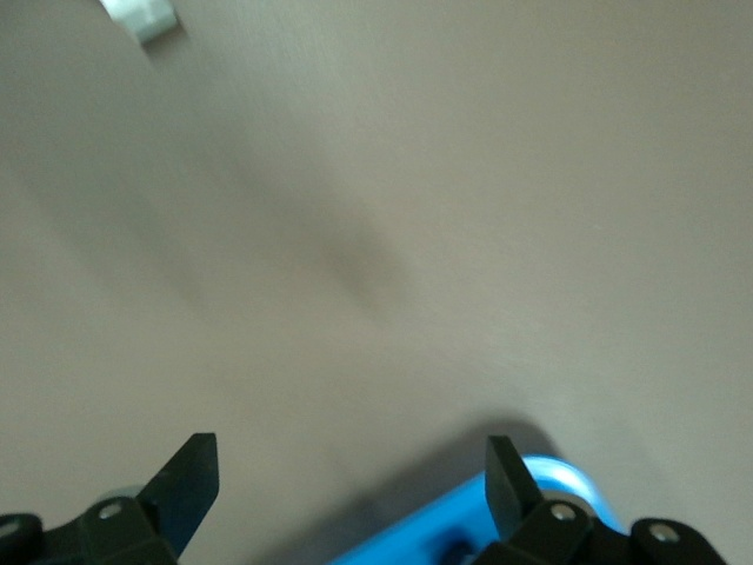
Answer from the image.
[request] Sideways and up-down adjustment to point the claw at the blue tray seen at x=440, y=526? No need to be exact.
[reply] 4 cm to the right; 7 cm down.
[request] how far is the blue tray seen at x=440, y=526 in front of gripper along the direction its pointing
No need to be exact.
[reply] 7 cm.
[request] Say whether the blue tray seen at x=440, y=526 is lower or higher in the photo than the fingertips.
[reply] Lower.
